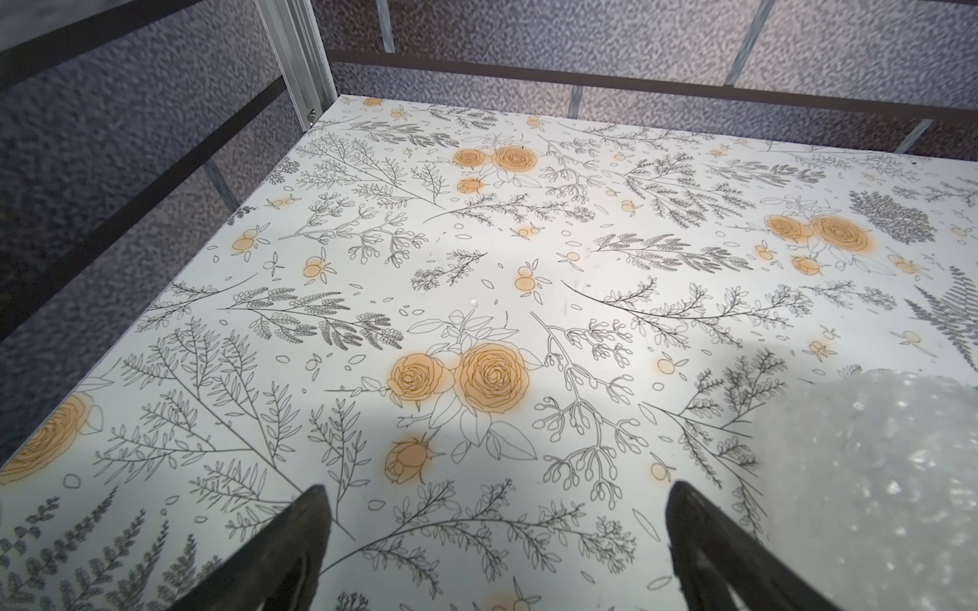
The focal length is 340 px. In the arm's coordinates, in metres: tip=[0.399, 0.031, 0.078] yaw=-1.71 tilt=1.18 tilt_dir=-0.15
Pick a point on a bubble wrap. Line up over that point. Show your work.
Bubble wrap: at (867, 442)
Going straight down, the gripper lands at: (490, 537)
Error right in the image ≈ 0.119 m
Error up in the image ≈ 0.016 m
Image right, in the arm's axes = (cos(yaw), sin(yaw)) = (cos(-1.71), sin(-1.71)) = (-0.139, -0.990)
Image up, in the arm's axes = (-sin(yaw), cos(yaw)) = (0.990, -0.139)
Move = error right × image right + error up × image up = 0.119 × (-0.139, -0.990) + 0.016 × (0.990, -0.139) = (-0.001, -0.120) m
New position = tip + move = (0.399, 0.031) + (-0.001, -0.120) = (0.398, -0.089) m
Distance to move = √((-0.001)² + (-0.120)²) = 0.120 m
Lined up already (within 0.02 m)? 0.120 ≥ 0.02, so no
